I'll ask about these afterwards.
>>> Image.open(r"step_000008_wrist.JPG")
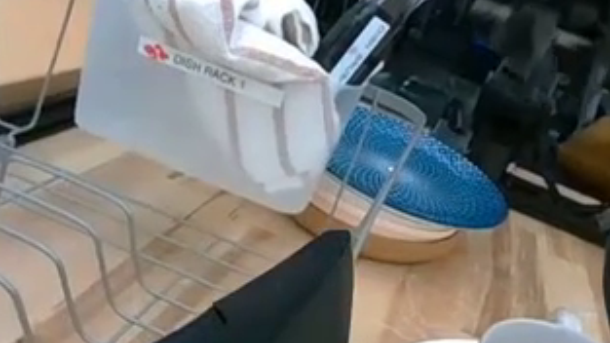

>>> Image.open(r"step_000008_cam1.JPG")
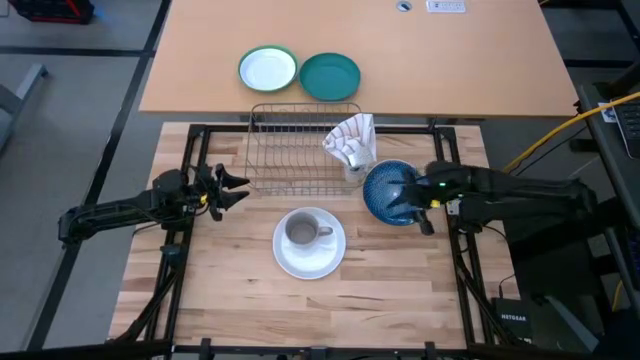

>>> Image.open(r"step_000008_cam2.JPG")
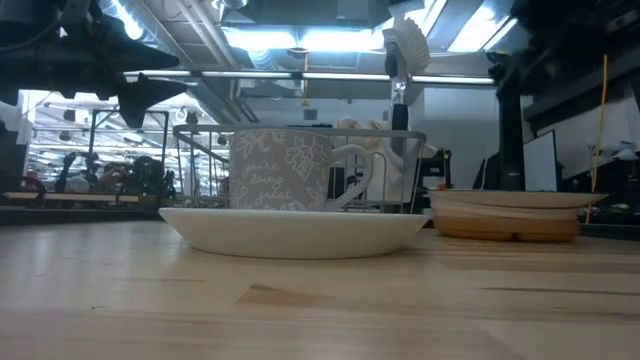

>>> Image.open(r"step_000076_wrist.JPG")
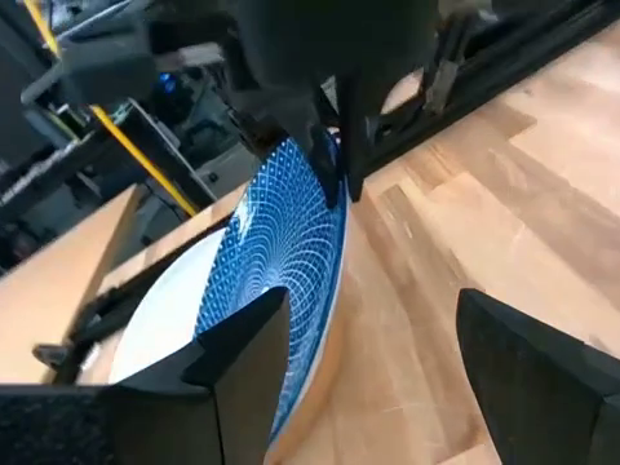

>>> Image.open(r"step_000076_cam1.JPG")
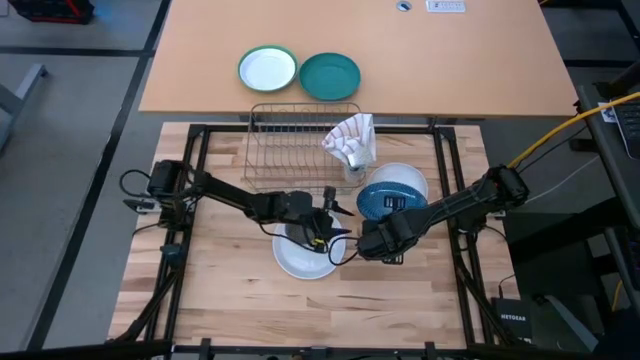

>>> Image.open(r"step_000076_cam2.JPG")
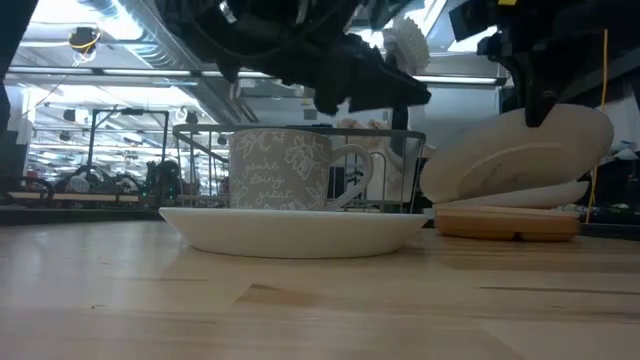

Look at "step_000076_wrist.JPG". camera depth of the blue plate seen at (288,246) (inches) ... 10.4
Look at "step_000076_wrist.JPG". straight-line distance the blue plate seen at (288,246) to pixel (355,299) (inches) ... 4.2
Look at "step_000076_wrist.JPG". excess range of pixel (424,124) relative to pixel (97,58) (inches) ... 12.7
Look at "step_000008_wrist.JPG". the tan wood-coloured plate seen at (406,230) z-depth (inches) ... 20.4
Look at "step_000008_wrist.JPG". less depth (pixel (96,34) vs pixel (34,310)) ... pixel (34,310)
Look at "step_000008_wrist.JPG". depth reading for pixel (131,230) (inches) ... 18.0
